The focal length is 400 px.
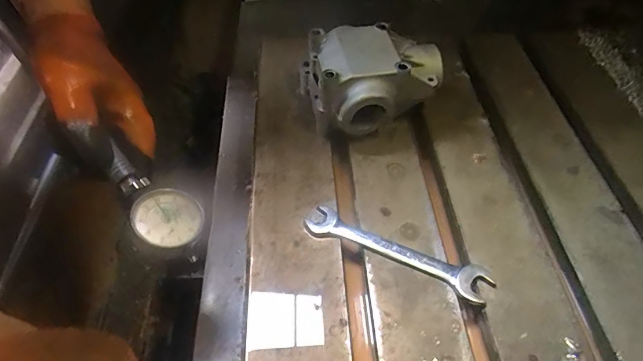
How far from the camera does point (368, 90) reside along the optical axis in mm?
428

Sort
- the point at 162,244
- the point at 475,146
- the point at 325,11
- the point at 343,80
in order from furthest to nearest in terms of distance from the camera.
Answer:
the point at 325,11 → the point at 475,146 → the point at 343,80 → the point at 162,244

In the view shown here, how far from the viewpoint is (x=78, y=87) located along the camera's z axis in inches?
12.89

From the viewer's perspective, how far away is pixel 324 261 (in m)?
0.381

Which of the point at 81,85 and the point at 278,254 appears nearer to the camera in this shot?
the point at 81,85

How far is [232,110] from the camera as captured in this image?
63.2 centimetres

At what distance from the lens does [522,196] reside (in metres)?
0.432

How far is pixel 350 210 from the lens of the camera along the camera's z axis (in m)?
0.419

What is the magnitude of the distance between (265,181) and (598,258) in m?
0.336

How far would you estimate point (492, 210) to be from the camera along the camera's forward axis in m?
0.407

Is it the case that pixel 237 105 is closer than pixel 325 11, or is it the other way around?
pixel 237 105

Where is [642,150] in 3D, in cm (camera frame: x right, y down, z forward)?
(37.6, -3.5, 47.2)

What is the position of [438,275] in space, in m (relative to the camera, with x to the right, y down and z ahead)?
(0.108, 0.088, 0.372)

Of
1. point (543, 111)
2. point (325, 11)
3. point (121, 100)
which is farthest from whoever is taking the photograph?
point (325, 11)

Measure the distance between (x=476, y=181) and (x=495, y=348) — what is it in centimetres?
17.3

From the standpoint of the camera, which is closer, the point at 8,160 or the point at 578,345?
the point at 578,345

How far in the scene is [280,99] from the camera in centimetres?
52.5

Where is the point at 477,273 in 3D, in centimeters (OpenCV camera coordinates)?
(14.1, 8.5, 36.4)

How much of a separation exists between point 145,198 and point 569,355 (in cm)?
36.8

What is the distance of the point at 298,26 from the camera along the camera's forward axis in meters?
1.015

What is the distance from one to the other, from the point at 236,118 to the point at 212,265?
0.812ft

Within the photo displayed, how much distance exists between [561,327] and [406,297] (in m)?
0.131

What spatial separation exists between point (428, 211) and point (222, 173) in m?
0.285
